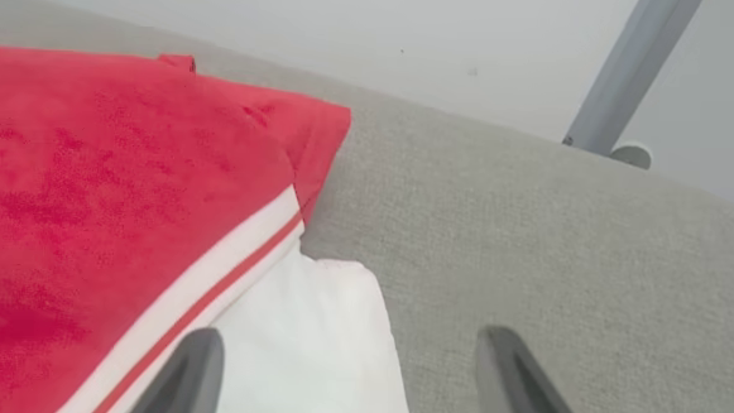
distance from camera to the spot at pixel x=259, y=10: 56.4 cm
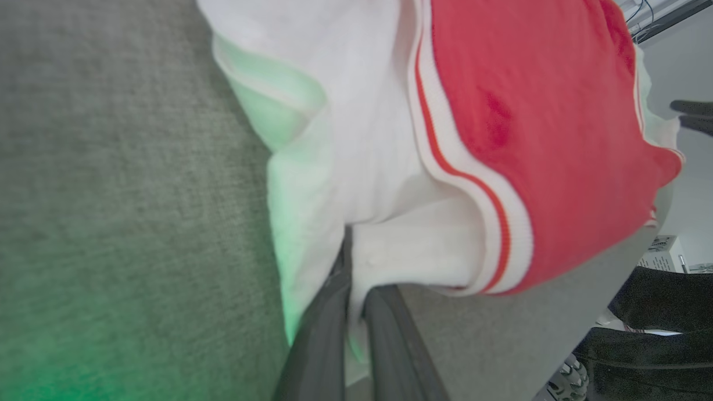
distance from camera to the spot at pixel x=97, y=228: 6.0 cm
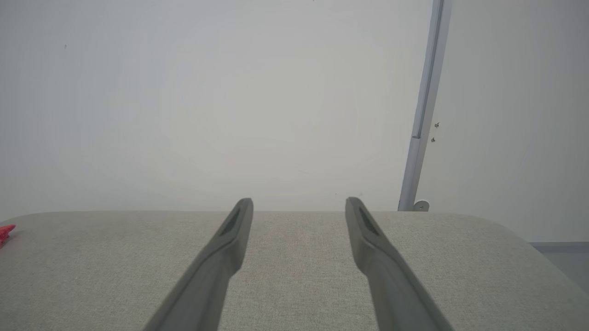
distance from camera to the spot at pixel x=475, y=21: 48.4 cm
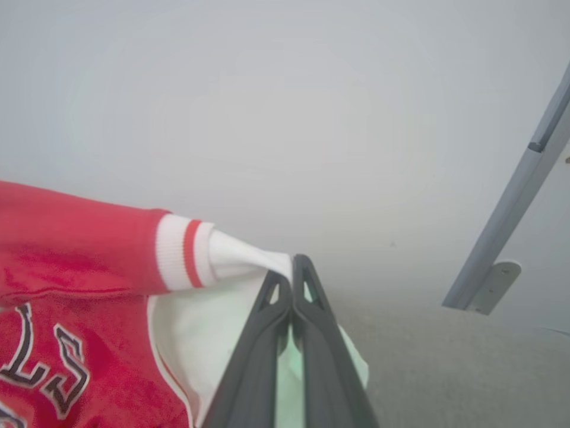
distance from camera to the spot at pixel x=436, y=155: 35.3 cm
